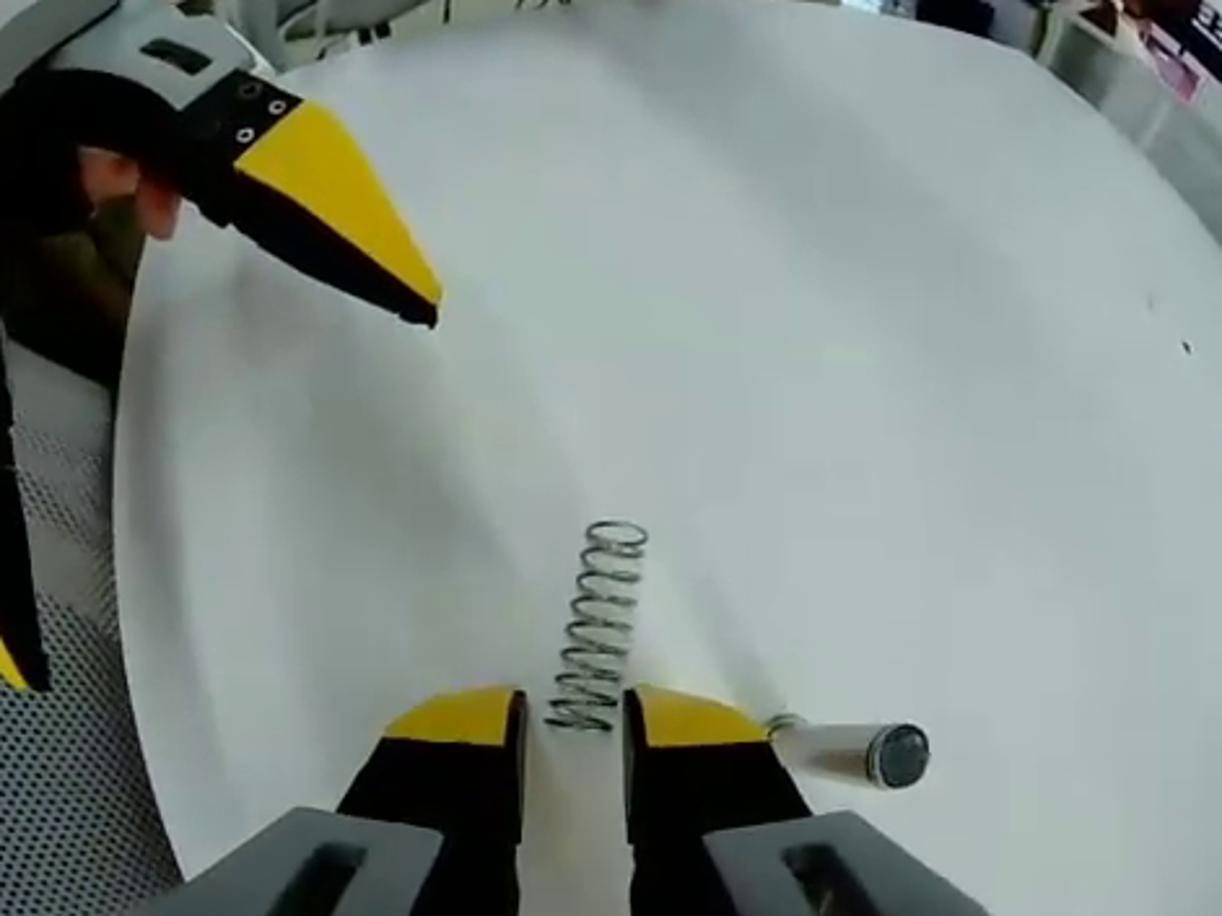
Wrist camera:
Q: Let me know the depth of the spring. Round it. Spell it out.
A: five inches
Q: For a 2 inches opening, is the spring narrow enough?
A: yep
